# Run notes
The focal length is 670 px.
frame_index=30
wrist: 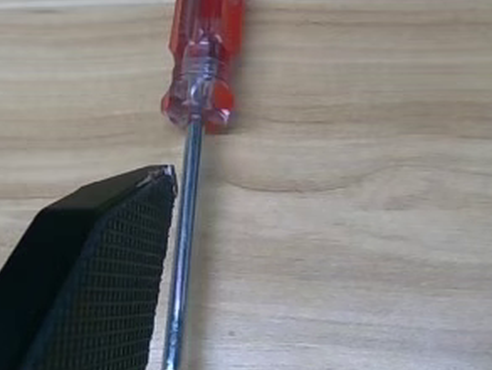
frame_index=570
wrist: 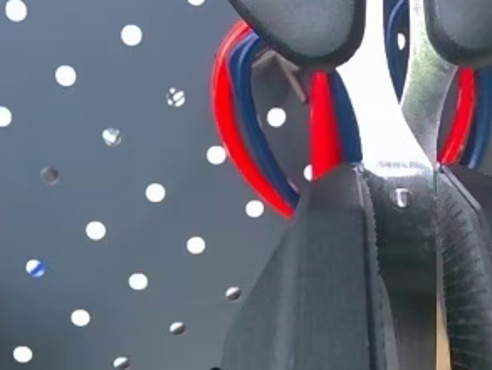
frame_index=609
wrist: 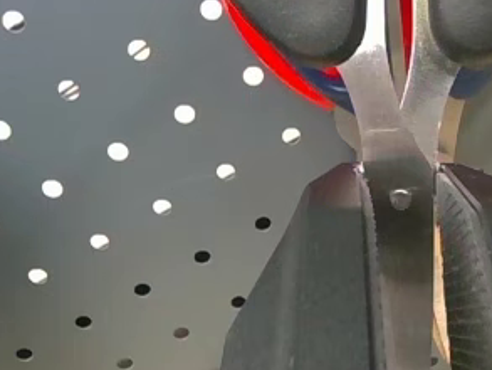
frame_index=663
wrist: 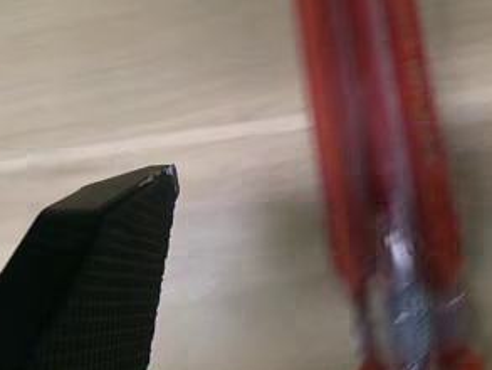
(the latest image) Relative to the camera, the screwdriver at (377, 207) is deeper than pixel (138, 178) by 2.4 centimeters.
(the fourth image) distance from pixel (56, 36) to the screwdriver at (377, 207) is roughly 9.4 centimeters
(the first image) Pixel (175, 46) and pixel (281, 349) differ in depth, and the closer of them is pixel (281, 349).
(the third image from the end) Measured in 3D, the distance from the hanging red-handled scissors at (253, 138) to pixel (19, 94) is 7.5 centimeters.
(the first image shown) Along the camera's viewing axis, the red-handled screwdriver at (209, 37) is 22.5 centimeters out.
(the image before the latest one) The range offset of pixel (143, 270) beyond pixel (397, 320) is 13.4 centimeters.
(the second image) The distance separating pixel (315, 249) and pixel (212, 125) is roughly 15.0 centimeters.
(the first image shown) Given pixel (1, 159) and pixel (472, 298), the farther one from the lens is pixel (1, 159).
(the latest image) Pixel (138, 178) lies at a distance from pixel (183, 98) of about 6.0 centimeters.
